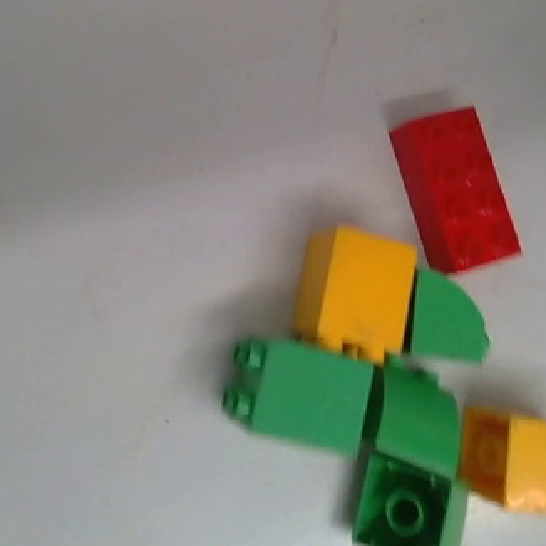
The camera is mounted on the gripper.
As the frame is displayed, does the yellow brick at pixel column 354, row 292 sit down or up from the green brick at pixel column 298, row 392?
up
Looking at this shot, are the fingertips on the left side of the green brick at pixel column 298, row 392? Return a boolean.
true
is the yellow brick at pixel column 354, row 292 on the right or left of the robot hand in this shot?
right
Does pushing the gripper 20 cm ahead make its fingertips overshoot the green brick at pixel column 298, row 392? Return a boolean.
true
